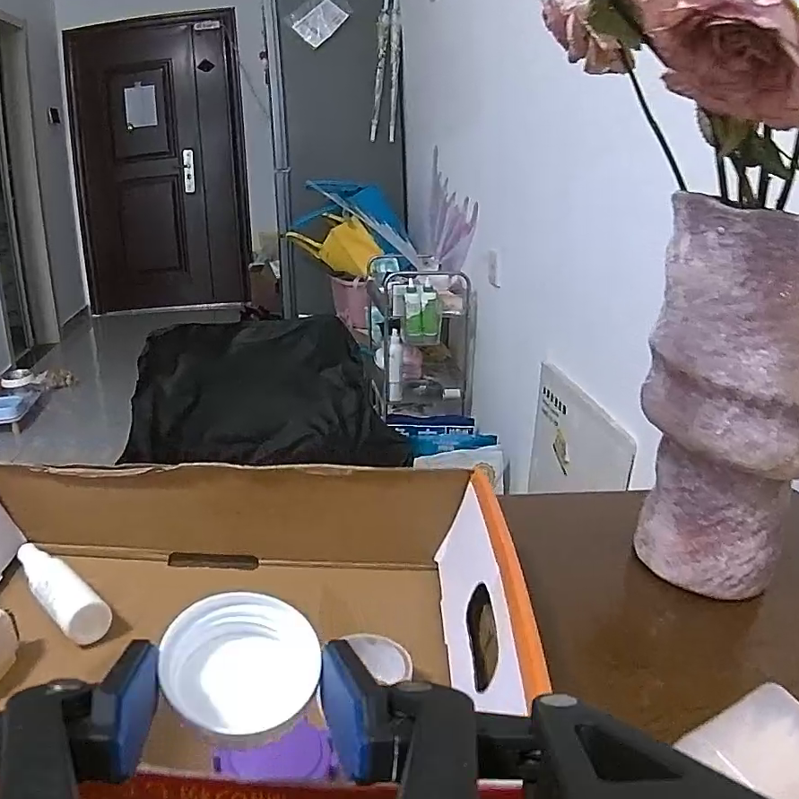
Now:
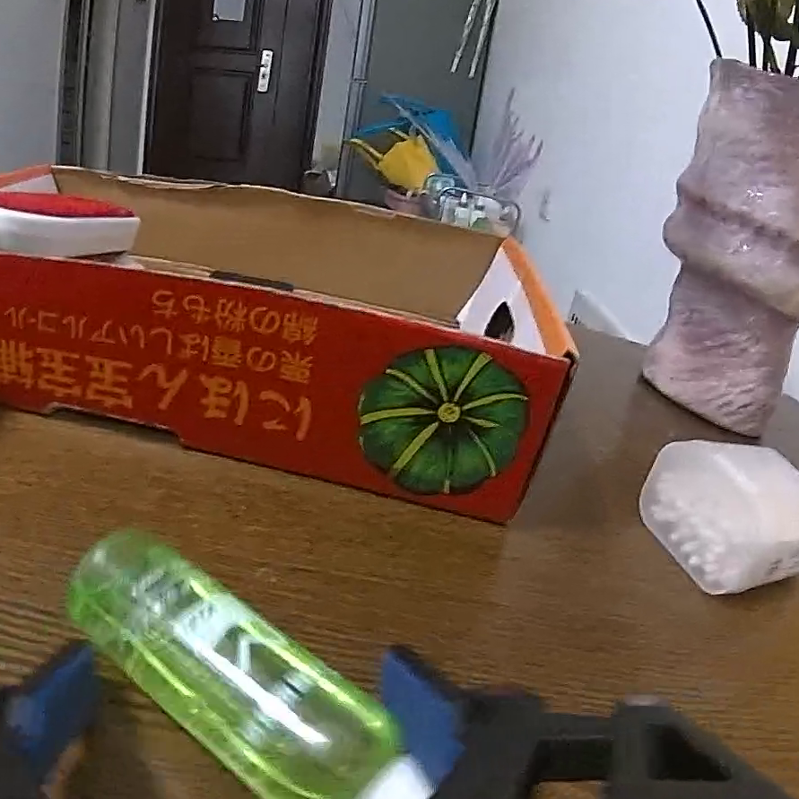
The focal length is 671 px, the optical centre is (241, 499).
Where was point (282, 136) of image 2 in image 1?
[219, 233]
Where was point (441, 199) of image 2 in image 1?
[389, 285]
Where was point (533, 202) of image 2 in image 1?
[480, 268]
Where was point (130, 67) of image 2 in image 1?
[57, 194]
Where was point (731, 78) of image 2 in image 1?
[702, 219]
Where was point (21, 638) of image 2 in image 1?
out of view
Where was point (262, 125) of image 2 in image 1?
[197, 226]
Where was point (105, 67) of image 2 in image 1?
[32, 200]
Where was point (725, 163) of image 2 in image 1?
[705, 326]
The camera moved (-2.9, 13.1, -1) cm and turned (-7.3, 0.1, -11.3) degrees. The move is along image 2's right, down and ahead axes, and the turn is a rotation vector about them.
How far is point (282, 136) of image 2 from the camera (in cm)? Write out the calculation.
Match in image 1: (219, 233)
Lens distortion: too large to triangulate
Estimated depth ~ 416.1 cm
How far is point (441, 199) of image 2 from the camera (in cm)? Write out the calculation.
Match in image 1: (389, 285)
Lens distortion: too large to triangulate
Estimated depth ~ 177.8 cm
